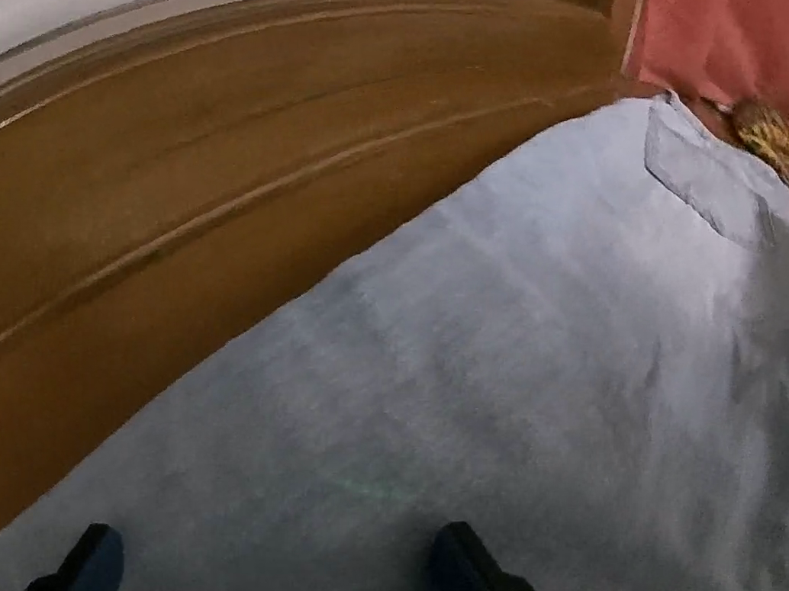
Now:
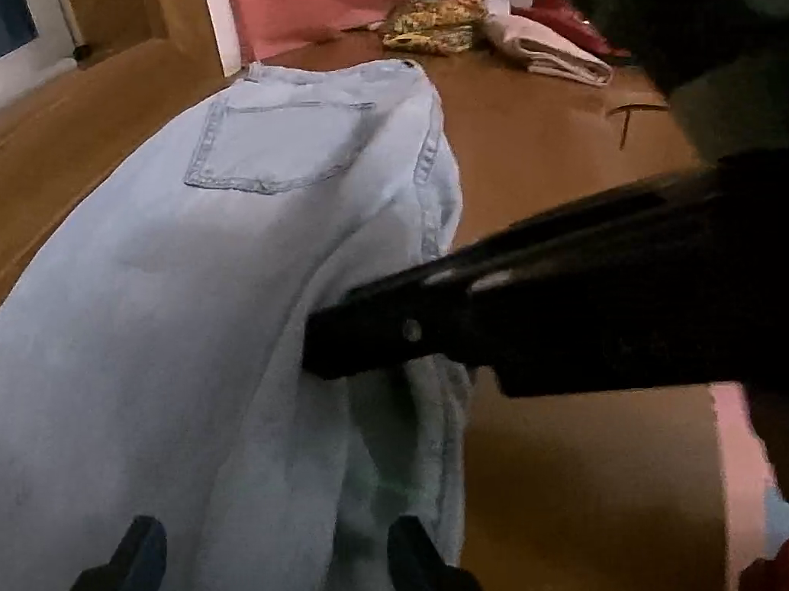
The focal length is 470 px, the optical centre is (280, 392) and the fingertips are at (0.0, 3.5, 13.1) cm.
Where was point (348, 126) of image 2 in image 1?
[760, 210]
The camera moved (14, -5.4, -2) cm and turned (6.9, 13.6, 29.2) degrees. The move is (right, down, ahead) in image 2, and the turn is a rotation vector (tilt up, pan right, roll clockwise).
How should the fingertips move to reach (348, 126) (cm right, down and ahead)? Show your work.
Same point in image 1: (760, 210)
Lens distortion: too large to triangulate
Estimated depth ≈ 28.0 cm
Right of the camera ≈ 4.6 cm
Down from the camera ≈ -18.1 cm
From the fingertips = (right, down, depth) − fingertips = (4.6, -18.1, 28.0) − (0.0, 3.5, 13.1) = (4.6, -21.6, 14.9) cm
Would the fingertips close on that exact spot? no
